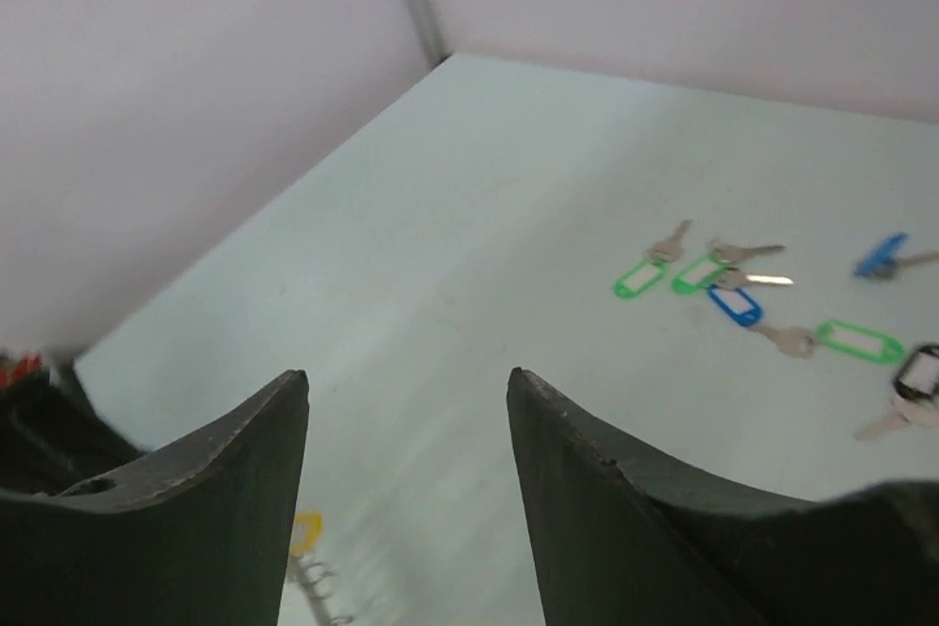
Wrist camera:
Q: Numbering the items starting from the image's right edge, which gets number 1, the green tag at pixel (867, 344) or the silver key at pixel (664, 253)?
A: The green tag
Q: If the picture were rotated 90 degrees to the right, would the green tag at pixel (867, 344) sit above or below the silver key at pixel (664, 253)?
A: Below
